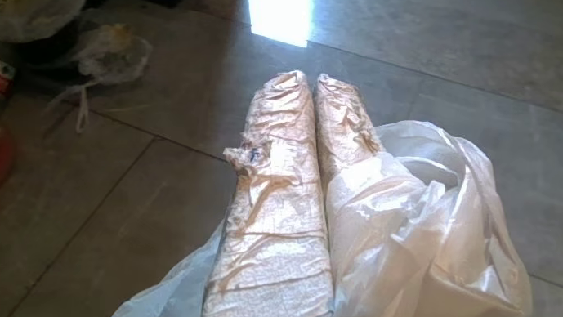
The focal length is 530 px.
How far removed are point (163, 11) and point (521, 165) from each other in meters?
0.857

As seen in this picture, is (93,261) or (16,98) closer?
(93,261)

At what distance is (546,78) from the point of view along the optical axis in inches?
43.25

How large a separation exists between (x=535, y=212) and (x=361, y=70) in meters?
0.434

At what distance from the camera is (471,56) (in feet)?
3.749

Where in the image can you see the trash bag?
(426, 235)

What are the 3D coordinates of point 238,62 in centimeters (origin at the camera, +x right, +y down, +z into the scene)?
(-9.8, -20.9, 113.5)

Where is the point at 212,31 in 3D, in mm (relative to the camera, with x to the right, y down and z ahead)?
(-163, -294, 1204)

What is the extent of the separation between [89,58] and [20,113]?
18.8 cm

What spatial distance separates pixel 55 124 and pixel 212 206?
37.6 centimetres

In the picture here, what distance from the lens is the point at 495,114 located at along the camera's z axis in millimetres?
1032

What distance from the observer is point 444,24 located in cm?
121.6

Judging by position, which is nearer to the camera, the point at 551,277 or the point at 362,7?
the point at 551,277

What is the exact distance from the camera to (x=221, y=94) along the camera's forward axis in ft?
3.516

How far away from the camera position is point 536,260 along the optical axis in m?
0.842

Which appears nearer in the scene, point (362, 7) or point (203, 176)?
point (203, 176)

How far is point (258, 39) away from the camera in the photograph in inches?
46.66

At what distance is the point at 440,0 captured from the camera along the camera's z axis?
1280mm
